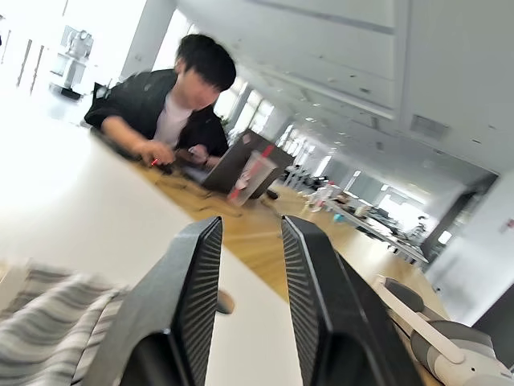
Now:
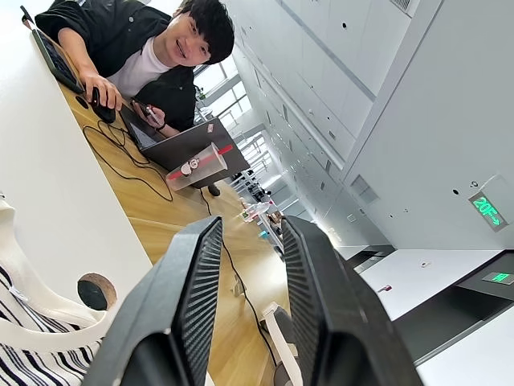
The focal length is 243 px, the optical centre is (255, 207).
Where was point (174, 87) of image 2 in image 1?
[202, 123]
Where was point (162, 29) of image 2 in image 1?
[173, 82]
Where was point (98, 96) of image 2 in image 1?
[153, 158]
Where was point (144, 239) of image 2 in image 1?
[236, 251]
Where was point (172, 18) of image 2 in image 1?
[175, 70]
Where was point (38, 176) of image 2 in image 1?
[140, 230]
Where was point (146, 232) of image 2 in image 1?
[235, 245]
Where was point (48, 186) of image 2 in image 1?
[149, 234]
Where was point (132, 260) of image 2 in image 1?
[233, 271]
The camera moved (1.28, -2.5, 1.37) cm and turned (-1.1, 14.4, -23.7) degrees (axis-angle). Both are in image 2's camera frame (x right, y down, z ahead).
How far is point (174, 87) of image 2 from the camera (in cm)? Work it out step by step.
Match in image 1: (202, 123)
Lens distortion: small
With the camera's turn undone = (202, 123) rotated by (1.1, -14.4, 23.7) degrees = (178, 83)
Parallax in x = 178 − 174 = 4 px, too small to triangulate
Depth ≈ 91.7 cm
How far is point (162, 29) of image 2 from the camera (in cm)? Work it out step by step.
Match in image 1: (173, 82)
Lens distortion: small
With the camera's turn undone = (173, 82) rotated by (1.1, -14.4, 23.7) degrees = (166, 26)
Parallax in x = 166 − 162 = 4 px, too small to triangulate
Depth ≈ 82.3 cm
